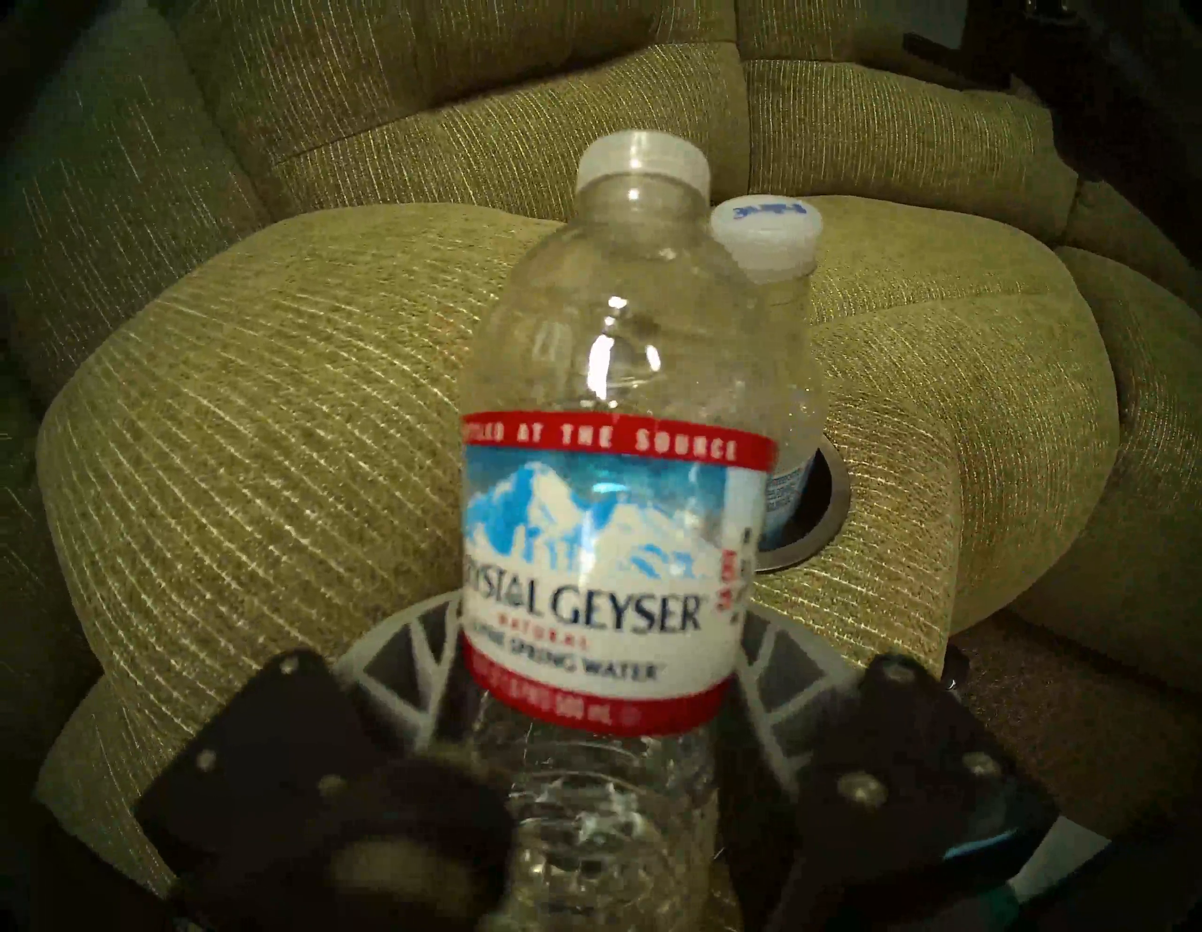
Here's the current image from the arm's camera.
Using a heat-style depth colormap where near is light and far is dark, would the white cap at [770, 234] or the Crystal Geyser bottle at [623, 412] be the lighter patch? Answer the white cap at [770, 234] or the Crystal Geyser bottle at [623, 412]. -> The Crystal Geyser bottle
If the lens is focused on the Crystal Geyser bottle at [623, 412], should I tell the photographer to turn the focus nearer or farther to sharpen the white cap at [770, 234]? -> Farther
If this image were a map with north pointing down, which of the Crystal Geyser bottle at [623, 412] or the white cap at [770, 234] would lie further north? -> The Crystal Geyser bottle
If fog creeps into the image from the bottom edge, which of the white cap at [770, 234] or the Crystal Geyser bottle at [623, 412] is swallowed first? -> The Crystal Geyser bottle
